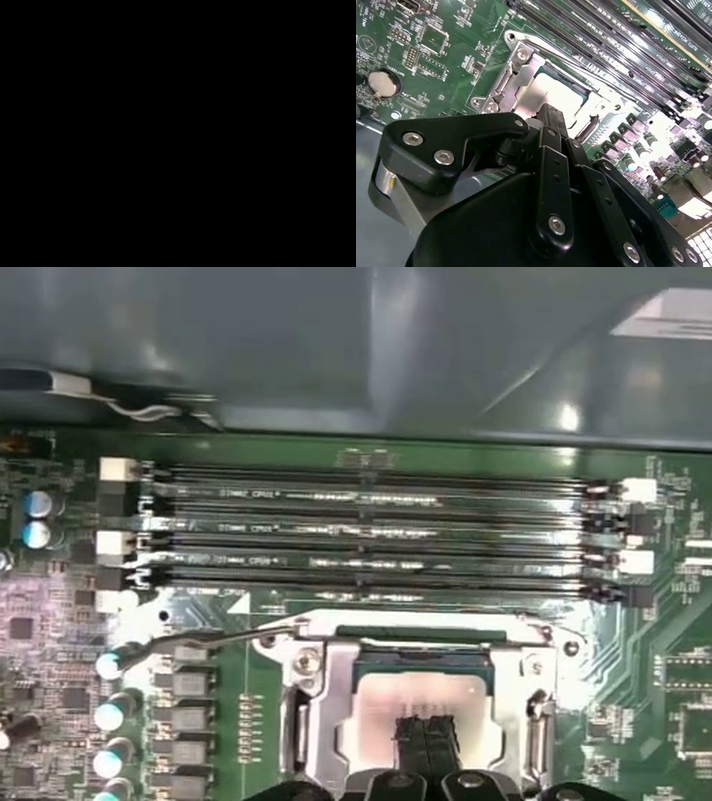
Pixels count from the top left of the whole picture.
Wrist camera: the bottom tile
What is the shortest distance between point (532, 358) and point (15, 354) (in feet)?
0.317

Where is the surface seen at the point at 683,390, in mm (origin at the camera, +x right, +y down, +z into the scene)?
(61, -26, 102)

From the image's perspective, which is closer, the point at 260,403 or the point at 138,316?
the point at 138,316

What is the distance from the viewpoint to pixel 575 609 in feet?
0.580

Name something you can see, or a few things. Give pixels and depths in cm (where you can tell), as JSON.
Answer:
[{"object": "thin wire lever", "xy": [204, 641]}, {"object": "cpu", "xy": [370, 723], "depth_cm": 17.2}]

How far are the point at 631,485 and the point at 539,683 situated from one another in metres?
0.065

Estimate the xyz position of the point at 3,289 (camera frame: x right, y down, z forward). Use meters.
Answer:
(-0.048, -0.034, 0.080)

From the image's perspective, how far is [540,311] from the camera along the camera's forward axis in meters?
0.070

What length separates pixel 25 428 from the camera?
6.93 inches

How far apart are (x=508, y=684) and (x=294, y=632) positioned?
0.218ft

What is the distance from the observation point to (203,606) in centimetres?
17.9

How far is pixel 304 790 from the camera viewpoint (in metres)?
0.110

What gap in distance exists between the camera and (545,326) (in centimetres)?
7.6

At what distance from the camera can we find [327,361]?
10.3cm

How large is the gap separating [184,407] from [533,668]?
0.126 meters

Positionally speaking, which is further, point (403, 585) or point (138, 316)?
point (403, 585)

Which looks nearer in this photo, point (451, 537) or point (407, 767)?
point (407, 767)

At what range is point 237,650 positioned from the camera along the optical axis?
0.179 meters
